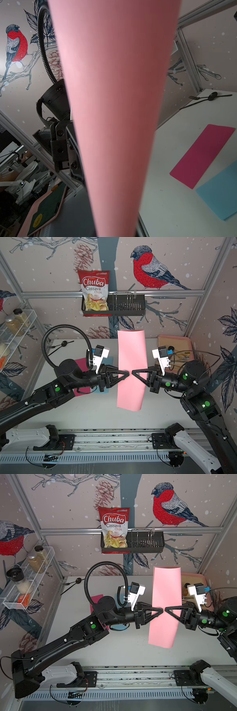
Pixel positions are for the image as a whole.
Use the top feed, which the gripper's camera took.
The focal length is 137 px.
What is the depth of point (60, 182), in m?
1.018
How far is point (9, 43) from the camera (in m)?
0.642
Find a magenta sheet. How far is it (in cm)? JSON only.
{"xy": [201, 155], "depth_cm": 55.0}
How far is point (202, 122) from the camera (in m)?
0.674
